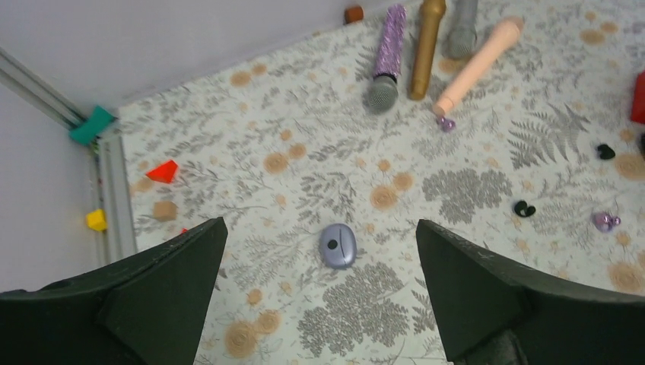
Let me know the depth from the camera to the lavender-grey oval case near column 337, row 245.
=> 44.4 centimeters.
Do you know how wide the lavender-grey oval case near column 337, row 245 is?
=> 5.0 centimeters.
